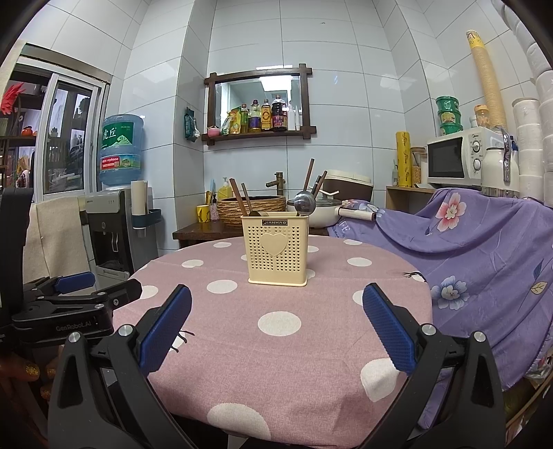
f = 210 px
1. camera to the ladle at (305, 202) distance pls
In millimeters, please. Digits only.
422
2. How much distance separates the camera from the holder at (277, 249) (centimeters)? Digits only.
44
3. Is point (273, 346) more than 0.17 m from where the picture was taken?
Yes
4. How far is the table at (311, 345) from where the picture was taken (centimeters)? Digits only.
26
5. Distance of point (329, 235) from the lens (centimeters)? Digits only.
95
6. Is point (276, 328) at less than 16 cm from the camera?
No
